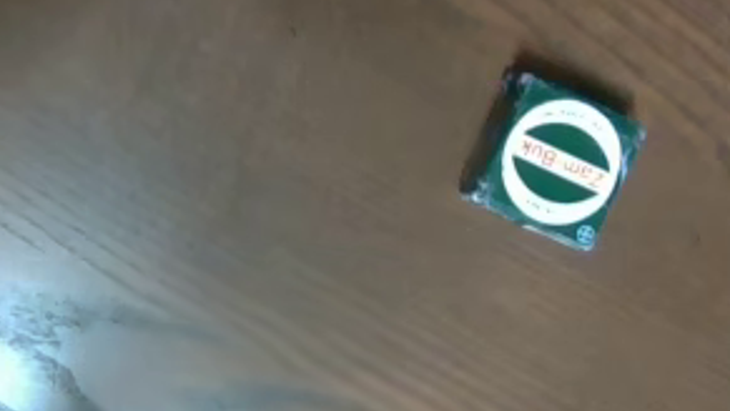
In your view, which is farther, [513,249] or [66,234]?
[513,249]

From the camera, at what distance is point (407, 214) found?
15.53 inches

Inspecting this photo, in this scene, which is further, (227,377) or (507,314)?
(507,314)

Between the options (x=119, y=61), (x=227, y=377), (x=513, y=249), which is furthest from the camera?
(x=513, y=249)

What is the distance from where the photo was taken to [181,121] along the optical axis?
1.198ft

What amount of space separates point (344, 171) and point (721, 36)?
0.641ft

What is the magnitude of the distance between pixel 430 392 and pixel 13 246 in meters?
0.211

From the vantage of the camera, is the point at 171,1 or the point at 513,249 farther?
the point at 513,249

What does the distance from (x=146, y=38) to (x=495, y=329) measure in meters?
0.217

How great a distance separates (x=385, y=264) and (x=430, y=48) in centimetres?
10.3

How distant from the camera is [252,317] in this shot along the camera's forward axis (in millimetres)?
383

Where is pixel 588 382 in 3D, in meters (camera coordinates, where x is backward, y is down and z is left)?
(-0.426, 0.089, -0.110)

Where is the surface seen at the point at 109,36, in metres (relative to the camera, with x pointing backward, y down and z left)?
(-0.354, -0.076, 0.115)

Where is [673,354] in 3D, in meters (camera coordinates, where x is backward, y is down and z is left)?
(-0.434, 0.075, -0.153)

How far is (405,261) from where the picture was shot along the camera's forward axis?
397 millimetres

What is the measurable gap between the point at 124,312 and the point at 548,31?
239 mm

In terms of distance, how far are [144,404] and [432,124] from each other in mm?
191

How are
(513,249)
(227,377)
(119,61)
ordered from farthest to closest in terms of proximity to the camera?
1. (513,249)
2. (227,377)
3. (119,61)

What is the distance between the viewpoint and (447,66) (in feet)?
1.282

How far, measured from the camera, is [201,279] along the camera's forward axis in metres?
0.375

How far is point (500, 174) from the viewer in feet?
1.233

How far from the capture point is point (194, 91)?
1.197 ft

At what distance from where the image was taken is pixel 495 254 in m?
0.407
